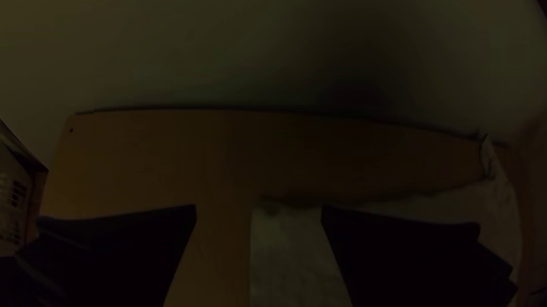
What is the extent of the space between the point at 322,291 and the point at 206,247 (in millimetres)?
110

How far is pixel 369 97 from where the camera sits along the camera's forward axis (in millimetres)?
253

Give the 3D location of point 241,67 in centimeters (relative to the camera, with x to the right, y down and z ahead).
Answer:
(-3.1, -8.9, 20.4)

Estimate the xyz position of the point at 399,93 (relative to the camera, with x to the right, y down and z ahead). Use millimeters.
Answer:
(170, -80, 244)

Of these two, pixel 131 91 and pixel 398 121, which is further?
pixel 398 121

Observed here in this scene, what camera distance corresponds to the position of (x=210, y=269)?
157 millimetres

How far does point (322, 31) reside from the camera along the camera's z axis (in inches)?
6.70

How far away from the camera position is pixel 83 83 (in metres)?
0.18

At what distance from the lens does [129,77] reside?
0.19 m

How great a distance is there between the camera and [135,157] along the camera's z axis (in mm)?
194

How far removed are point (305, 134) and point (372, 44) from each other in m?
0.12

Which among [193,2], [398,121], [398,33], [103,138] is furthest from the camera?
[398,121]

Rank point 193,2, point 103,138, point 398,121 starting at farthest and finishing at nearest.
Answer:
1. point 398,121
2. point 103,138
3. point 193,2

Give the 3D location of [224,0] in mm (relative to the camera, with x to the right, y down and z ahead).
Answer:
(-37, -123, 136)

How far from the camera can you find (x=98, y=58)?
154 mm

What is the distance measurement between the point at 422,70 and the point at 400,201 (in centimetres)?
16.3

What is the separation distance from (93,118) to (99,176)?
3.70 inches

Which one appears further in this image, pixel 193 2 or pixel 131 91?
pixel 131 91

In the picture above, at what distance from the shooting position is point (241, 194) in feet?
0.63

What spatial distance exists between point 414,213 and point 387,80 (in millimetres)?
161

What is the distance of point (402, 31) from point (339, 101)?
0.403 feet

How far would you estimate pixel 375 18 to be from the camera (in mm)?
152

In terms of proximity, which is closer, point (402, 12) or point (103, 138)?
point (402, 12)
